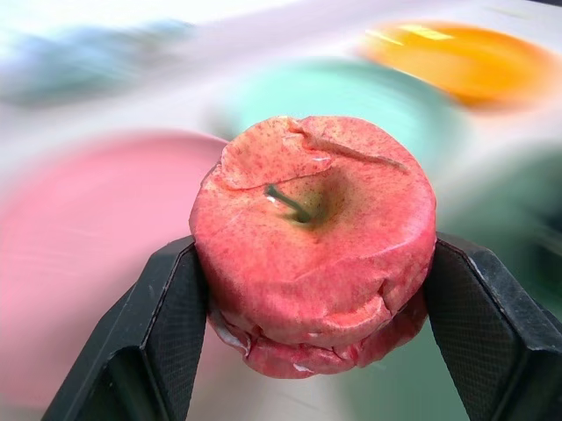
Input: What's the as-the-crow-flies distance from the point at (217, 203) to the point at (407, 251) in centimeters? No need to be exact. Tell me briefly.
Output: They're about 5 cm apart.
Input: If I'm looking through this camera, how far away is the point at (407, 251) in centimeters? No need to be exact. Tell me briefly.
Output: About 7 cm.
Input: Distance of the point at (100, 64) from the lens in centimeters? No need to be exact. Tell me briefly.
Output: 37 cm.
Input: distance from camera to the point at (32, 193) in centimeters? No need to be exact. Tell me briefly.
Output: About 23 cm.
